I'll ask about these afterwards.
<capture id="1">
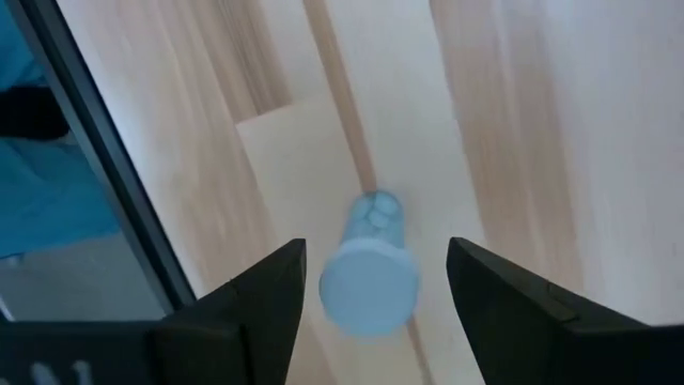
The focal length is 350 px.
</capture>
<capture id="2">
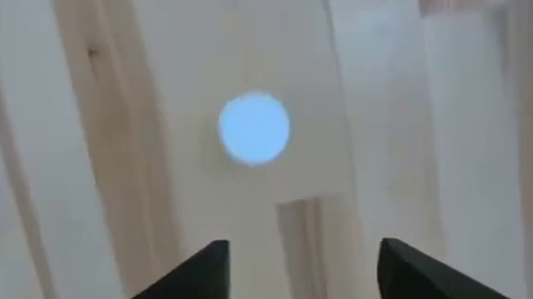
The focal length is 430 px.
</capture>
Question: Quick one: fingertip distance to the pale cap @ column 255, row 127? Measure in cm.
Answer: My estimate: 6 centimeters.

